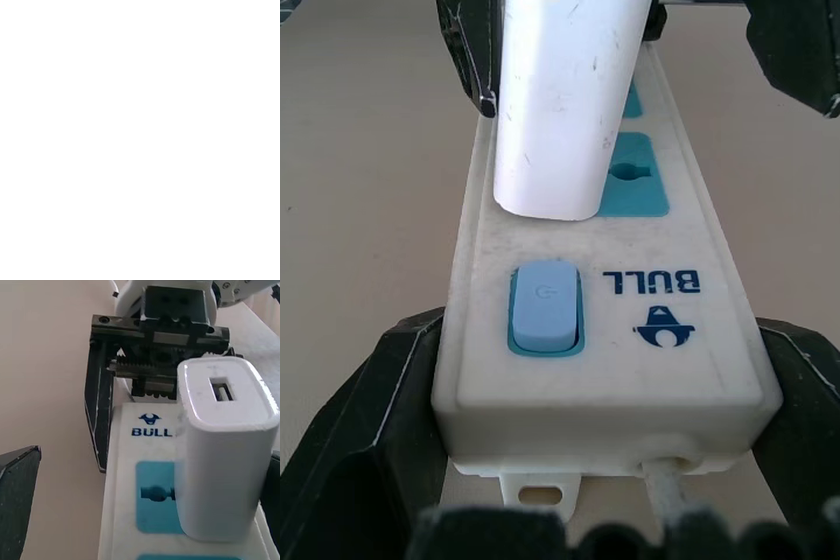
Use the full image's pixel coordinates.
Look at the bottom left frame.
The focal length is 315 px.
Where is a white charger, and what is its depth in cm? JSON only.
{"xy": [223, 449], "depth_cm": 8.0}
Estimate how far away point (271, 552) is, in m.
0.092
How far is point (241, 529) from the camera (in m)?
0.092
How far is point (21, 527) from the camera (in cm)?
8.7
